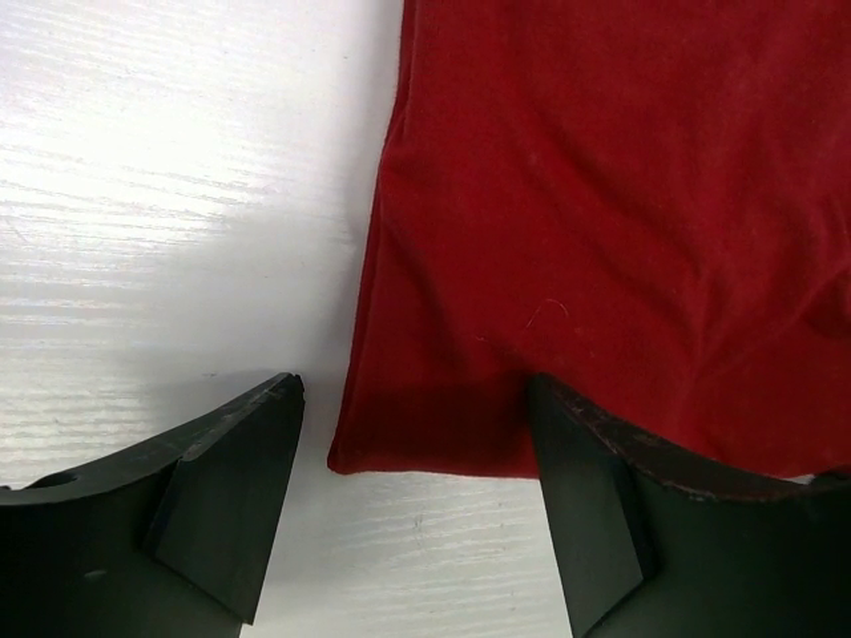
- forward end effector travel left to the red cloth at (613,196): 53 millimeters
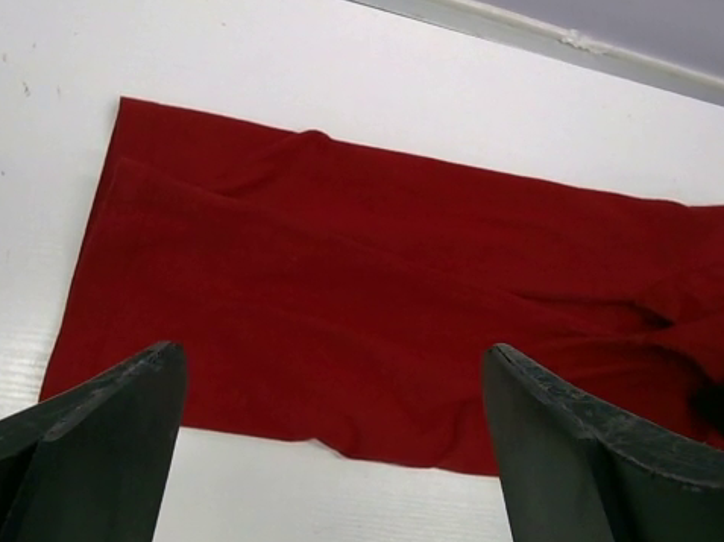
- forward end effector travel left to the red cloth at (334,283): 178 millimeters
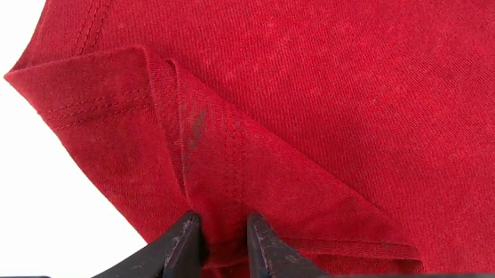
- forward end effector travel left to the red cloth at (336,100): 34 millimeters
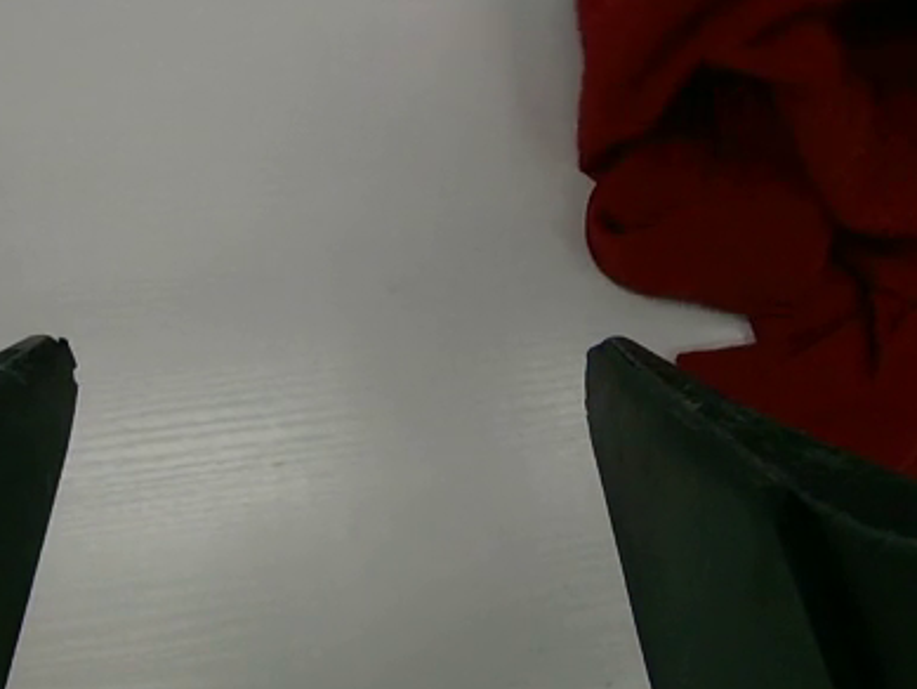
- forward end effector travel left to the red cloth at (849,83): 181 millimeters
